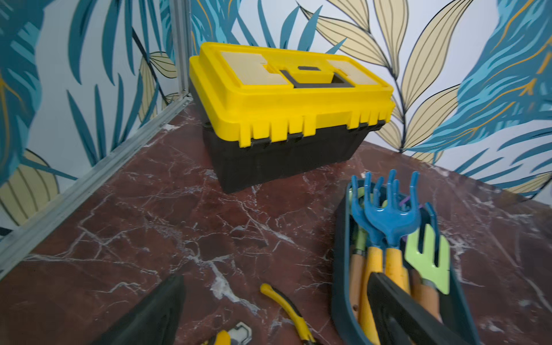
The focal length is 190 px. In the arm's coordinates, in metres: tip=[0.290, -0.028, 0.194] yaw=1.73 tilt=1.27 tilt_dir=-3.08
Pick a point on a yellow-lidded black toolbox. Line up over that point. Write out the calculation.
Yellow-lidded black toolbox: pixel (292, 108)
Where the gripper would land: (229, 336)
Offset right in the picture ~ 0.029 m
Offset up in the picture ~ 0.210 m
Picture right, in the arm's axes = (cos(yaw), sin(yaw)) = (cos(1.73), sin(1.73)) = (-0.159, 0.987)
Picture up, in the arm's axes = (-sin(yaw), cos(yaw)) = (-0.987, -0.159)
Move = offset right * picture right + offset up * picture up = 0.029 * (-0.159, 0.987) + 0.210 * (-0.987, -0.159) = (-0.212, -0.005) m
Goal = tip + move = (0.290, -0.028) + (-0.212, -0.005) = (0.078, -0.033) m
Distance to move = sqrt((-0.212)**2 + (-0.005)**2) = 0.212 m
Lined up already (within 0.02 m)? 0.212 >= 0.02, so no
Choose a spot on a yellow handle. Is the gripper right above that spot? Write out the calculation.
Yellow handle: pixel (374, 261)
Where the gripper would land: (229, 336)
Offset right in the picture ~ 0.170 m
Offset up in the picture ~ 0.071 m
Picture right, in the arm's axes = (cos(yaw), sin(yaw)) = (cos(1.73), sin(1.73)) = (-0.159, 0.987)
Picture up, in the arm's axes = (-sin(yaw), cos(yaw)) = (-0.987, -0.159)
Move = offset right * picture right + offset up * picture up = 0.170 * (-0.159, 0.987) + 0.071 * (-0.987, -0.159) = (-0.097, 0.157) m
Goal = tip + move = (0.290, -0.028) + (-0.097, 0.157) = (0.193, 0.129) m
Distance to move = sqrt((-0.097)**2 + 0.157**2) = 0.185 m
Lined up (within 0.02 m)? 0.185 >= 0.02, so no
